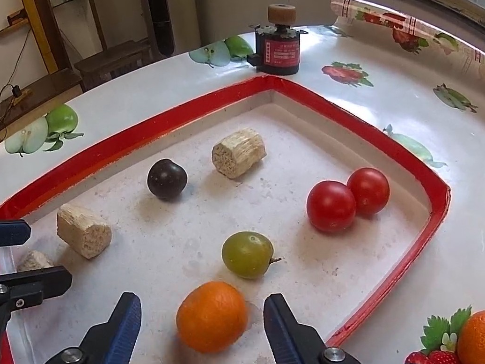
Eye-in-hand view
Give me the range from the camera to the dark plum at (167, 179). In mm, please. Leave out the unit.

189

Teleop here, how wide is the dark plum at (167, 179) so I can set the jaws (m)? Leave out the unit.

0.027

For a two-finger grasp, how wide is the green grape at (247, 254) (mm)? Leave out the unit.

27

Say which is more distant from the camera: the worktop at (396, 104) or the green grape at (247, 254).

worktop

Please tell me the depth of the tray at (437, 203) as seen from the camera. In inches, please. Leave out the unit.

6.1

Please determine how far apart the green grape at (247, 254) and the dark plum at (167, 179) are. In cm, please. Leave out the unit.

7.7

